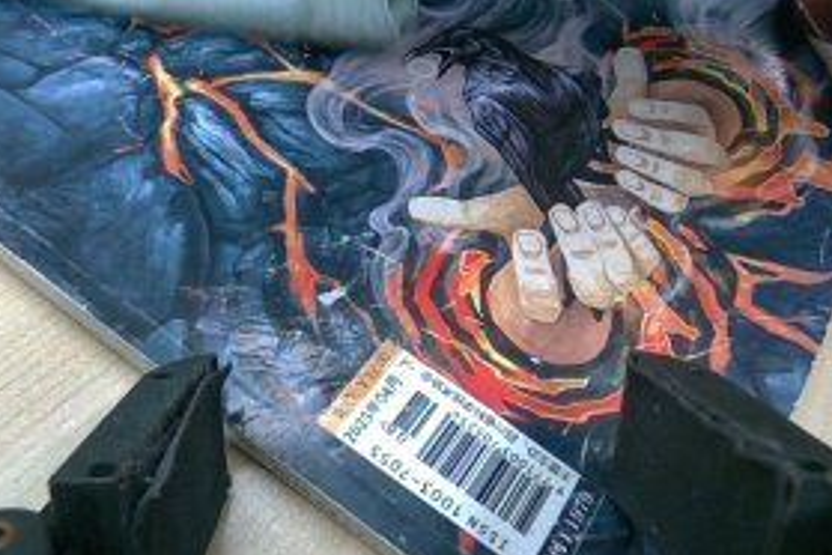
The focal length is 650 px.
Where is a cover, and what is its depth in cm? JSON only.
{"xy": [562, 186], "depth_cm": 13.3}
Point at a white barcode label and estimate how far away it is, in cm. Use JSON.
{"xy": [416, 425], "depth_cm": 11.2}
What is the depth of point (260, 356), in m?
0.104
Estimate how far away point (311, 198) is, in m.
0.118
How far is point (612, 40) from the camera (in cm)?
16.1
